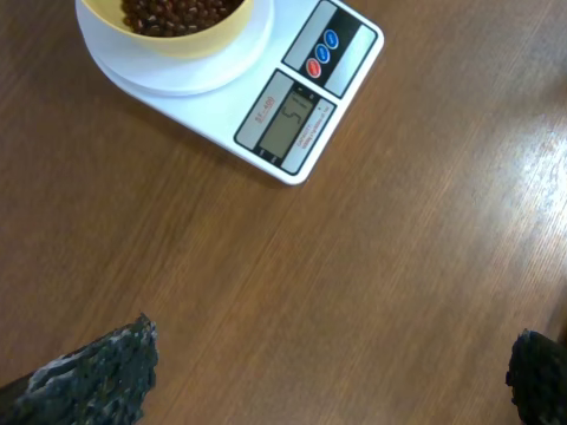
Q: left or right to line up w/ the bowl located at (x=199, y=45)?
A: left
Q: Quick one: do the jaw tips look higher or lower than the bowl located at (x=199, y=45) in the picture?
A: lower
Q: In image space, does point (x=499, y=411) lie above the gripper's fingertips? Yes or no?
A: no
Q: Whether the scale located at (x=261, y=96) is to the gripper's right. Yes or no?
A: no
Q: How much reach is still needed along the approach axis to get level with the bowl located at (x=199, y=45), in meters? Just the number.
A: 0.202
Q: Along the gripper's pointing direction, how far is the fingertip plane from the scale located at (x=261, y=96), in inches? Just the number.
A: 9.2
